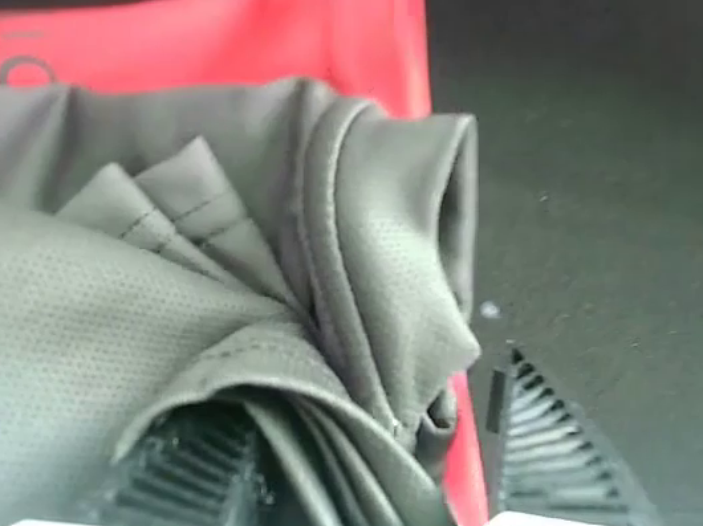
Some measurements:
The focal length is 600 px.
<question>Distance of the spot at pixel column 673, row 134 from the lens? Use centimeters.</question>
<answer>Depth: 32.0 cm.</answer>
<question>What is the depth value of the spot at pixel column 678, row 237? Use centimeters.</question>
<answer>31.4 cm or so.</answer>
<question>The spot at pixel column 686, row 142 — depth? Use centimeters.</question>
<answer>Looks like 32.4 cm.</answer>
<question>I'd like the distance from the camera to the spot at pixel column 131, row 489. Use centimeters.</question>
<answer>The camera is 9.2 cm from the spot at pixel column 131, row 489.</answer>
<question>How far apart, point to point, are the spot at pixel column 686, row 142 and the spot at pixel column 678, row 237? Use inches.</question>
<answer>My estimate is 2.1 in.</answer>
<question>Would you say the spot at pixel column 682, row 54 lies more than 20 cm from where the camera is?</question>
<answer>yes</answer>
